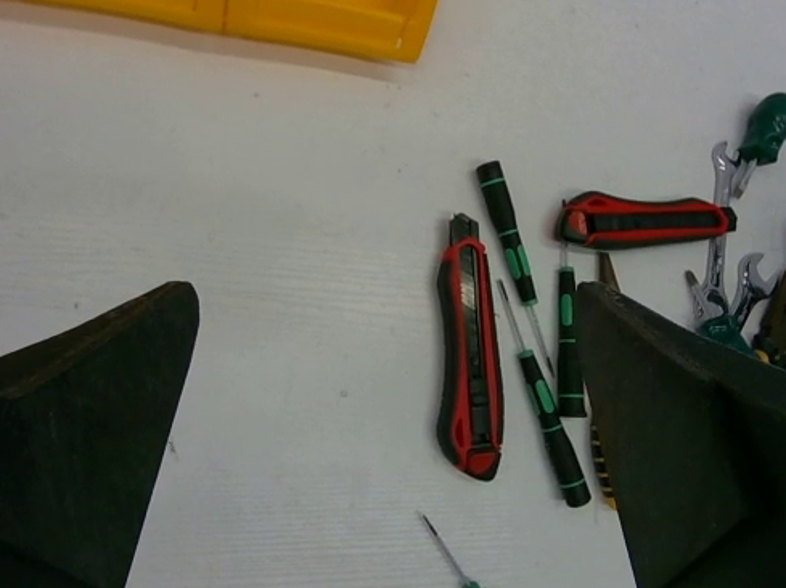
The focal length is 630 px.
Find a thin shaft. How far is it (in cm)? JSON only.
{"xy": [502, 285], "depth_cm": 40.8}
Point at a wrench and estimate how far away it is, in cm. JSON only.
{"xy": [754, 288], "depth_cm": 47.0}
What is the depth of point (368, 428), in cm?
36.1
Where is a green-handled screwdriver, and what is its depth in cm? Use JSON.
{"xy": [491, 172], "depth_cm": 41.0}
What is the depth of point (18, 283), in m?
0.321
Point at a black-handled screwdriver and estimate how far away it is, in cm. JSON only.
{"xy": [573, 485], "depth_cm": 37.9}
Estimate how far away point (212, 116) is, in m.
0.373
